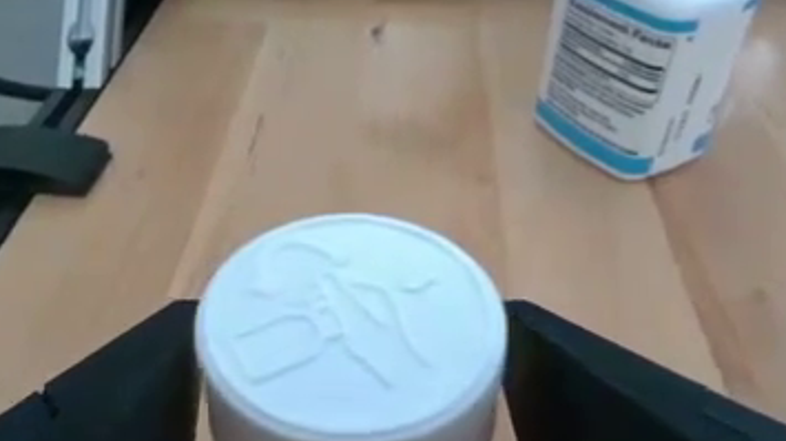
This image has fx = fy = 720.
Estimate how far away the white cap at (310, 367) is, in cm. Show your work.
Actual span: about 3.5 cm
Edge pixels: (197, 353), (498, 391)
Apparent span = sqrt((498 - 197)^2 + (391 - 353)^2) = 303 px
Depth = focal length * actual span / apparent span = 720 * 3.5 / 303 = 8.3 cm
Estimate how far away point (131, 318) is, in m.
0.192
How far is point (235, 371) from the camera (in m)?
0.082
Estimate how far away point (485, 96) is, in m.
0.267
